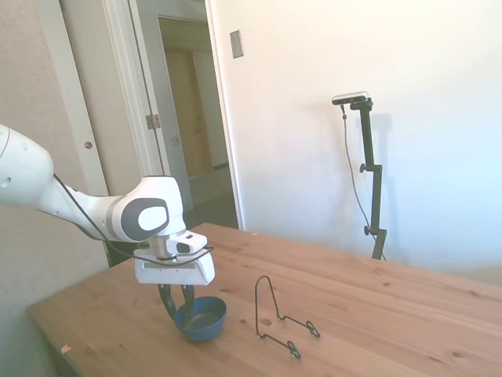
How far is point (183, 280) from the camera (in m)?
0.70
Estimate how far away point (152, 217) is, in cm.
61.5
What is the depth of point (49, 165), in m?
0.47
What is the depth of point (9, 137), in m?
0.43
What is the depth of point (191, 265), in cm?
69.1
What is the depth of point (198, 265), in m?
0.68
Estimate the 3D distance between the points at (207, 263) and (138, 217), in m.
0.19
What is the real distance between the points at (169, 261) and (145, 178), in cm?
19.8
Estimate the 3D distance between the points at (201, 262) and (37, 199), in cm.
33.0
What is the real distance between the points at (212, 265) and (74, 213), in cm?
30.6
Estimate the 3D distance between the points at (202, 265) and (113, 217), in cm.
21.2
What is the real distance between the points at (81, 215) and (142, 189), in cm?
13.0
